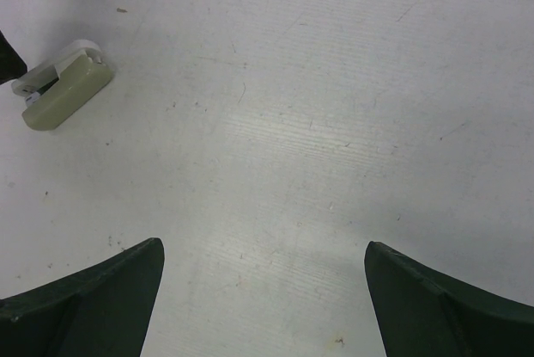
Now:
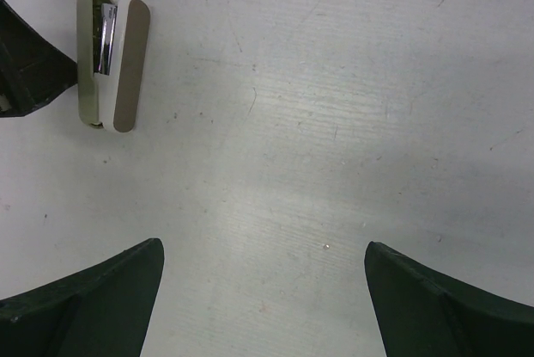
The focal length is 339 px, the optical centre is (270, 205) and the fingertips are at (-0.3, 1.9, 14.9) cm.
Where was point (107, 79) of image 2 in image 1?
[115, 71]
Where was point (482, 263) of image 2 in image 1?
[436, 241]
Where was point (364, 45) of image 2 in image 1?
[337, 51]
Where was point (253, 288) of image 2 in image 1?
[232, 263]
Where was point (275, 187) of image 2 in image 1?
[256, 168]
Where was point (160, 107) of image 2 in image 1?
[161, 97]
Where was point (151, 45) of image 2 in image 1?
[158, 44]
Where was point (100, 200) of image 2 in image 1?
[98, 179]
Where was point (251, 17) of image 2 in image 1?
[245, 24]
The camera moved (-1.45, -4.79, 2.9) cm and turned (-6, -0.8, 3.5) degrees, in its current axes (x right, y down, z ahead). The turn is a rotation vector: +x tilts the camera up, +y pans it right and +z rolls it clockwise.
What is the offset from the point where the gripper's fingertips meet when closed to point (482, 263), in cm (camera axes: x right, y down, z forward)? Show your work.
Match in image 1: (436, 241)
Lens distortion: small
Without the rotation = (436, 241) rotated by (6, 0.8, -3.5) degrees = (442, 195)
Parallax in y = 195 − 263 = -68 px
Pixels from centre = 195 − 205 = -10 px
Depth = (focal length × move down − pixels from centre × move ahead) / parallax = (339 × (-4.79) − (-10) × 2.9) / (-68) = (-1623.81 − (-29)) / (-68) = -1594.81 / (-68) = 23.5 cm
Right of the camera ≈ 15.0 cm
Down from the camera ≈ 4.1 cm
Offset = (right, down, depth) − fingertips = (15.0, 4.1, 23.5) − (-0.3, 1.9, 14.9) = (15.3, 2.2, 8.6) cm
Would closing now pinch that exact spot? no
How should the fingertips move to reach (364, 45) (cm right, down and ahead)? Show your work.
Match in image 1: (337, 51)
Lens distortion: small
Without the rotation = (337, 51) rotated by (6, 0.8, -3.5) degrees = (335, 1)
Parallax in y = 1 − 45 = -44 px
Pixels from centre = 1 − 205 = -204 px
Depth = (focal length × move down − pixels from centre × move ahead) / parallax = (339 × (-4.79) − (-204) × 2.9) / (-44) = (-1623.81 − (-591.6)) / (-44) = -1032.21 / (-44) = 23.5 cm
Right of the camera = (x − centre x) × depth / focal length = (364 − 270) × 23.5 / 339 = 6.5 cm
Down from the camera = (y − centre y) × depth / focal length = (45 − 205) × 23.5 / 339 = -11.1 cm
Offset = (right, down, depth) − fingertips = (6.5, -11.1, 23.5) − (-0.3, 1.9, 14.9) = (6.8, -13.0, 8.6) cm
Would closing now pinch that exact spot? no
